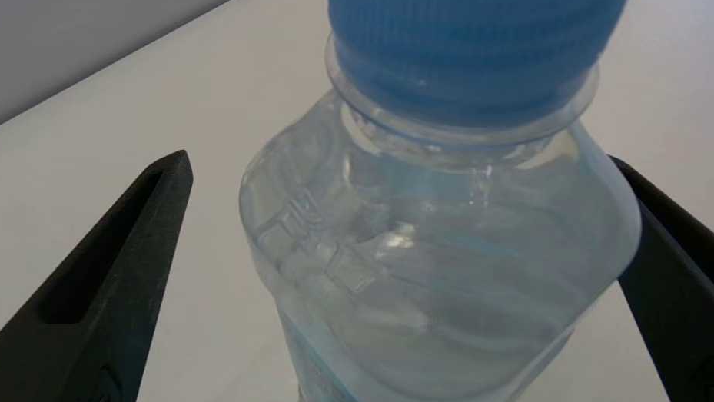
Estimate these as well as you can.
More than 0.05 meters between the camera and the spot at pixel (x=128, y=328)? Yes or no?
yes

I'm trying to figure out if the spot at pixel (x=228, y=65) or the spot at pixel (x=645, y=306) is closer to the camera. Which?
Looking at the spot at pixel (x=228, y=65) and the spot at pixel (x=645, y=306), the camera sits closer to the spot at pixel (x=645, y=306).

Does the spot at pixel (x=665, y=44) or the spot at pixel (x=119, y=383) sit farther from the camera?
When the spot at pixel (x=665, y=44) and the spot at pixel (x=119, y=383) are compared by camera distance, the farther is the spot at pixel (x=665, y=44).

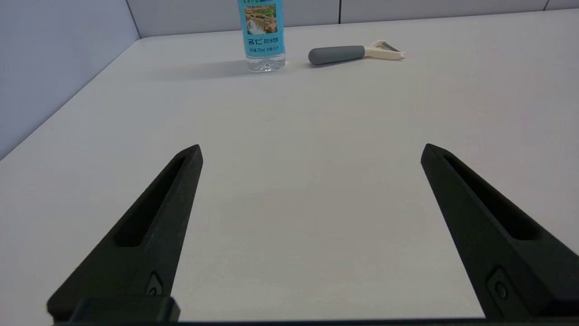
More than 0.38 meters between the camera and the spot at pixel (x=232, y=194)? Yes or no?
no

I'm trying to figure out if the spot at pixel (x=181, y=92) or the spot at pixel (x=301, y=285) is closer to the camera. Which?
Looking at the spot at pixel (x=181, y=92) and the spot at pixel (x=301, y=285), the camera sits closer to the spot at pixel (x=301, y=285).

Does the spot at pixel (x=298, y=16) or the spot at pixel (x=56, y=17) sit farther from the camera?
When the spot at pixel (x=298, y=16) and the spot at pixel (x=56, y=17) are compared by camera distance, the farther is the spot at pixel (x=298, y=16).

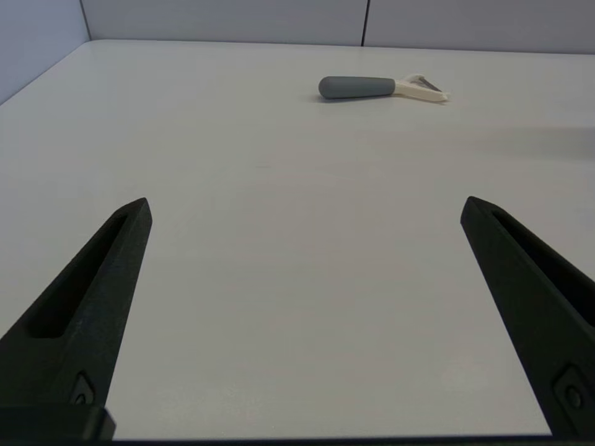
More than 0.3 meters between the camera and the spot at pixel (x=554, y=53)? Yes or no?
yes

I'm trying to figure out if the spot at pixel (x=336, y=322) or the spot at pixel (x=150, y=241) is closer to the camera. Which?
Looking at the spot at pixel (x=336, y=322) and the spot at pixel (x=150, y=241), the camera sits closer to the spot at pixel (x=336, y=322).

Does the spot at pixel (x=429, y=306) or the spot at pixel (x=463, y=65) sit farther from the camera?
When the spot at pixel (x=429, y=306) and the spot at pixel (x=463, y=65) are compared by camera distance, the farther is the spot at pixel (x=463, y=65).

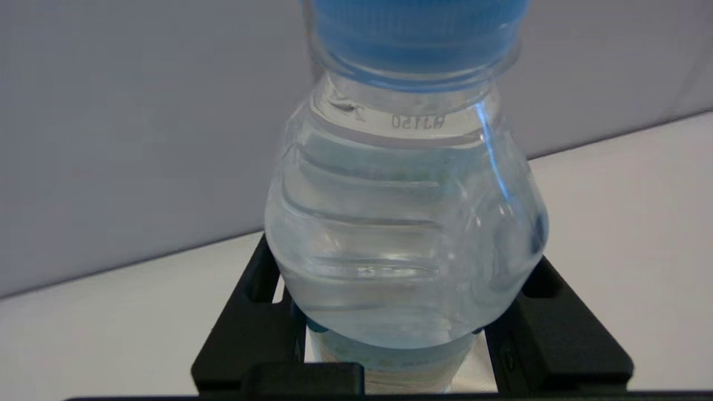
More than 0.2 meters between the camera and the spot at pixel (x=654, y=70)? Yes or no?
yes

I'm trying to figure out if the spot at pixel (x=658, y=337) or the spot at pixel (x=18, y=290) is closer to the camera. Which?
Looking at the spot at pixel (x=658, y=337) and the spot at pixel (x=18, y=290), the camera sits closer to the spot at pixel (x=658, y=337).

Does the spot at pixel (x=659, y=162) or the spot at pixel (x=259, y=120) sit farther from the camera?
When the spot at pixel (x=659, y=162) and the spot at pixel (x=259, y=120) are compared by camera distance, the farther is the spot at pixel (x=659, y=162).

